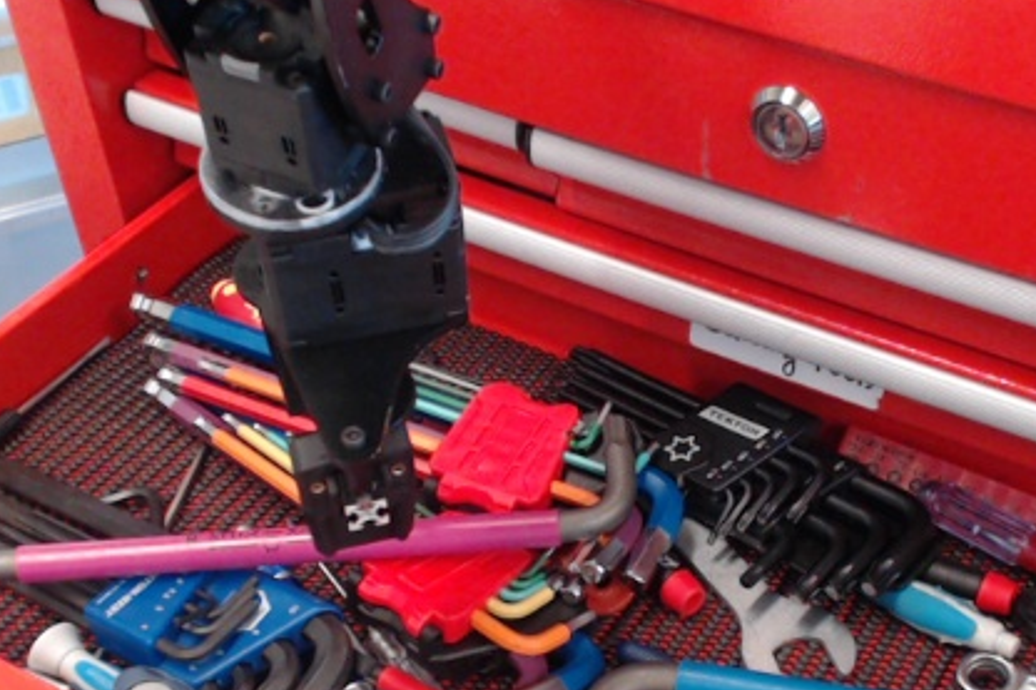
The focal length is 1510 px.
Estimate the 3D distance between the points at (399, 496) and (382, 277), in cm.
5.6
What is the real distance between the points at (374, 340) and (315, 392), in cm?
2.1
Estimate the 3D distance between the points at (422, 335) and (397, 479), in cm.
3.5
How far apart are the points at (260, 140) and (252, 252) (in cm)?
8.6
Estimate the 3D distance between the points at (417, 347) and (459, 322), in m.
0.01
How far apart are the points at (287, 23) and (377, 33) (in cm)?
1.8
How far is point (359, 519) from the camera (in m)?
0.36
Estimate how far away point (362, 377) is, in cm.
35.6
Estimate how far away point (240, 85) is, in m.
0.30
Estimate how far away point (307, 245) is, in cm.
33.4
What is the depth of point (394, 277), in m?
0.35
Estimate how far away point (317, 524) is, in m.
0.37
